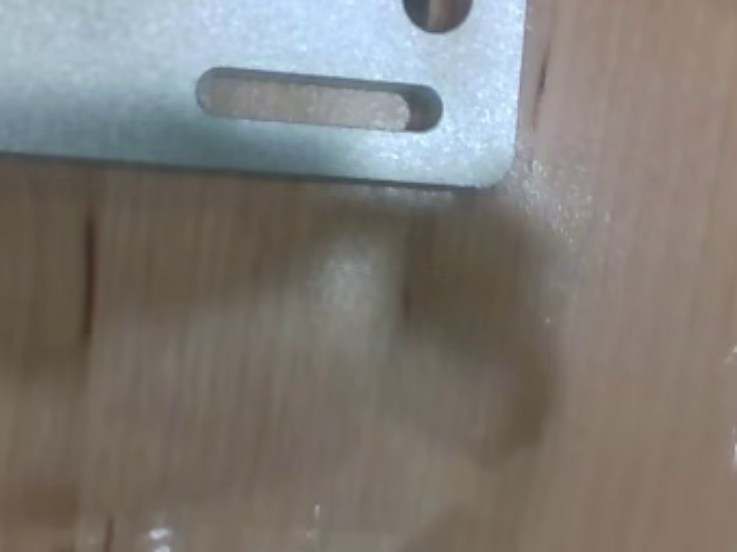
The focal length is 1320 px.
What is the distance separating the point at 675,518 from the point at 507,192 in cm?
5.2

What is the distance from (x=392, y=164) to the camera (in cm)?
16.8

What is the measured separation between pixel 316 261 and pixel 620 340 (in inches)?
1.73

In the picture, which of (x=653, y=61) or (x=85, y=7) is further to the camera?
(x=653, y=61)

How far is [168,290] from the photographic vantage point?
167 millimetres

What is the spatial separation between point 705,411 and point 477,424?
0.033 metres

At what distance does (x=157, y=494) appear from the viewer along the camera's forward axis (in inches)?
6.65

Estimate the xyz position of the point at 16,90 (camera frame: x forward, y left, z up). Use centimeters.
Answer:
(15.8, 4.2, 2.2)

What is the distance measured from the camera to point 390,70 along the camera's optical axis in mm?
167

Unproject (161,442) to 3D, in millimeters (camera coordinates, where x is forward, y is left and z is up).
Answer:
(168, 26, -21)

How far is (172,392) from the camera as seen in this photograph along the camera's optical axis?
0.552 ft

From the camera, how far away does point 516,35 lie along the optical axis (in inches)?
6.68

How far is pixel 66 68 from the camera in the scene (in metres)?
0.159

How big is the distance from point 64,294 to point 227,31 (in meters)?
0.038

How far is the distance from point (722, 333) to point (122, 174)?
3.34 inches

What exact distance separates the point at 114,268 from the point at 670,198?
7.5 cm

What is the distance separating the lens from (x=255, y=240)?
0.555 feet

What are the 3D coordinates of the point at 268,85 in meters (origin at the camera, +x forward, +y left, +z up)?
(0.166, 0.013, 0.024)

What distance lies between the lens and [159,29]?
0.527 ft
